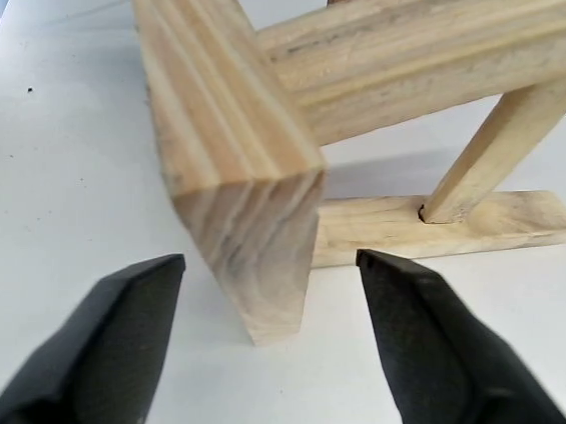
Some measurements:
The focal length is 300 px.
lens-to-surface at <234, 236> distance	0.070 m
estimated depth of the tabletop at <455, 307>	0.062 m
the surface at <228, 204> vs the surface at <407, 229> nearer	the surface at <228, 204>
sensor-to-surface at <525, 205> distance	0.194 m
